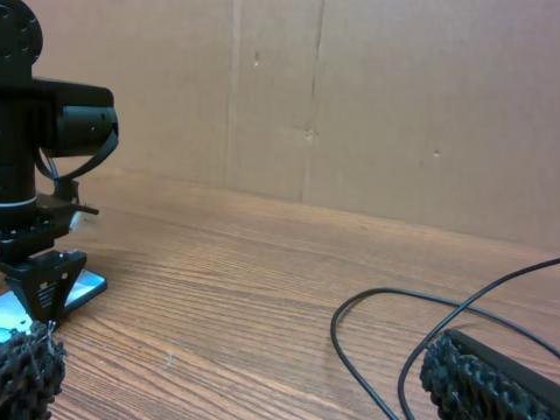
Estimate depth: pixel [513, 110]. I need it in meters.
Answer: About 0.525 m.
Checking: how far is the cardboard wall near [408, 105] from my camera right now in meters?
Answer: Maybe 0.562 m.
Measure the straight-line distance from the cardboard wall near [408, 105] to pixel [513, 110]. I need it in meters.
Answer: My estimate is 0.132 m.
Of pixel [396, 177] and pixel [173, 271], which lies nearer to the camera?
Answer: Looks like pixel [173, 271].
What's the camera depth reading for pixel [438, 166] in meters?
Answer: The camera is 0.579 m from pixel [438, 166].
Depth of pixel [450, 214] from the viewer in meters?
Answer: 0.597 m from the camera.
How much distance separates the camera from pixel [536, 382] in meters?
Answer: Estimated at 0.070 m.
Distance of pixel [6, 41] from the lens in meters?
Answer: That's 0.253 m.
